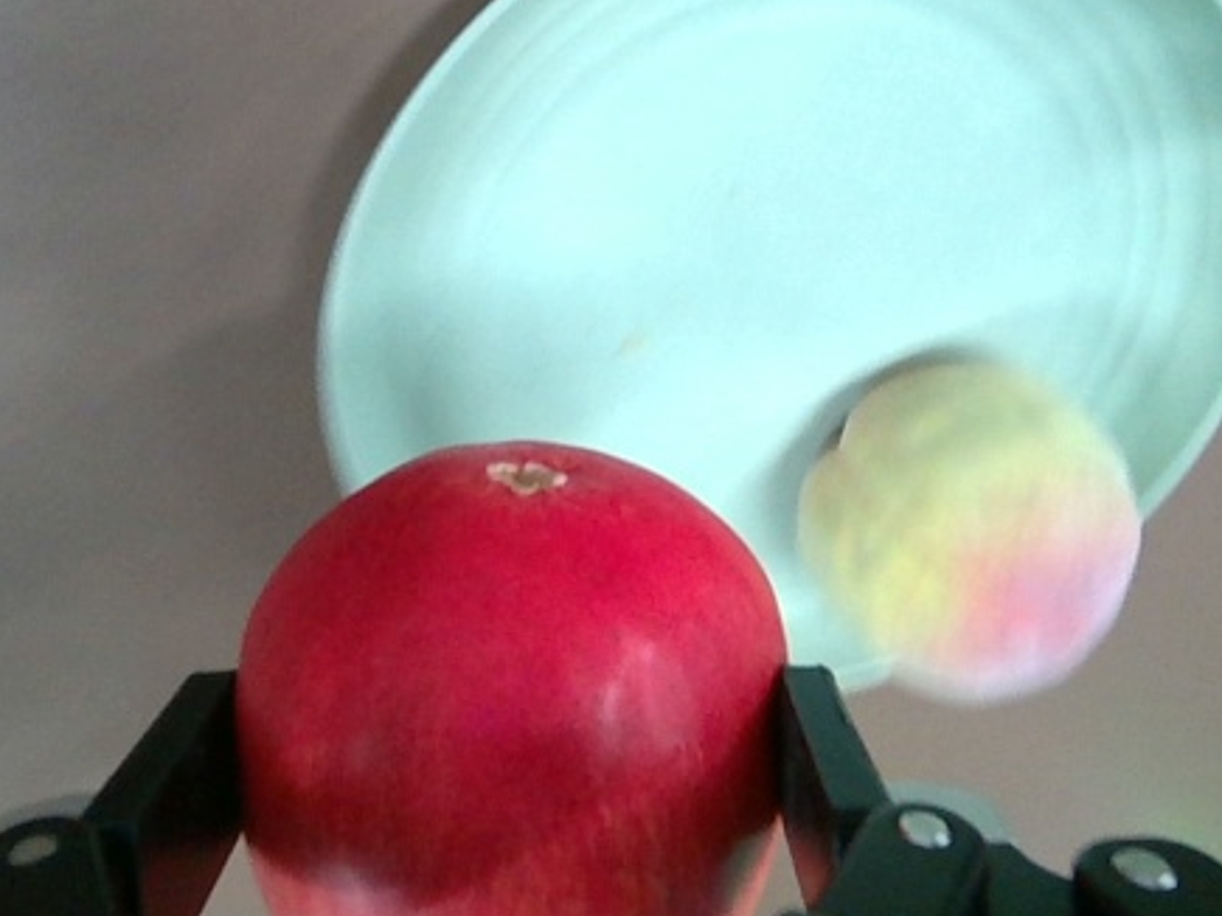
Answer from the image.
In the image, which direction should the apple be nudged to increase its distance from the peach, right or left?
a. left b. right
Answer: a
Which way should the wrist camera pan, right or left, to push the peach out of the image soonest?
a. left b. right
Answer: a
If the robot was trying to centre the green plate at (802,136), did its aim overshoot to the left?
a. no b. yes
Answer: b
